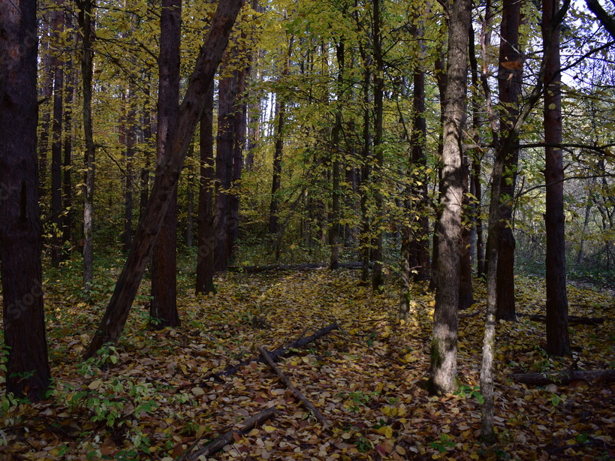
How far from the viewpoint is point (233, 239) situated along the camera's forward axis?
17224mm

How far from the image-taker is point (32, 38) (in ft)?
13.6

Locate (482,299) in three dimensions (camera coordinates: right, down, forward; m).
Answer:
(4.62, 1.82, 10.53)

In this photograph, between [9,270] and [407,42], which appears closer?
[9,270]

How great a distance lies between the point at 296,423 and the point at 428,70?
1041 centimetres

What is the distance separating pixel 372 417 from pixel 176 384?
265 cm

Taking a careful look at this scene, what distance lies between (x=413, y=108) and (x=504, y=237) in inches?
163

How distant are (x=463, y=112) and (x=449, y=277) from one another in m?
2.25

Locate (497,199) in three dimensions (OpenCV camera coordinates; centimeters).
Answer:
(218, -36, 457)

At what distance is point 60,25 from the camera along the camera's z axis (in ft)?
39.3

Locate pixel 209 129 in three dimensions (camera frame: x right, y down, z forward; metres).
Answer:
(-2.61, -2.67, 10.21)

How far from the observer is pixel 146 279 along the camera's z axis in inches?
488

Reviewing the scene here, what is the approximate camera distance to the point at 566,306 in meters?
6.83

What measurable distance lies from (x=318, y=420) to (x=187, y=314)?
466cm

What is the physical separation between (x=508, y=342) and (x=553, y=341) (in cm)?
79

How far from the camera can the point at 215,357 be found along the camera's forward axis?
646 cm

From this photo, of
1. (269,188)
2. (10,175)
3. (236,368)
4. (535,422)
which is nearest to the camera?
(10,175)

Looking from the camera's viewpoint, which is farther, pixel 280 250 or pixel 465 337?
pixel 280 250

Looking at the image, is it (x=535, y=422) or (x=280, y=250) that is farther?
(x=280, y=250)

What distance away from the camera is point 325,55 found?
13.5 metres

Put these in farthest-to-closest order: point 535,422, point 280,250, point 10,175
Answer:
1. point 280,250
2. point 535,422
3. point 10,175

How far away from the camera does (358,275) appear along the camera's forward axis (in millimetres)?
13844

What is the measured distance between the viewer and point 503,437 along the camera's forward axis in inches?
178
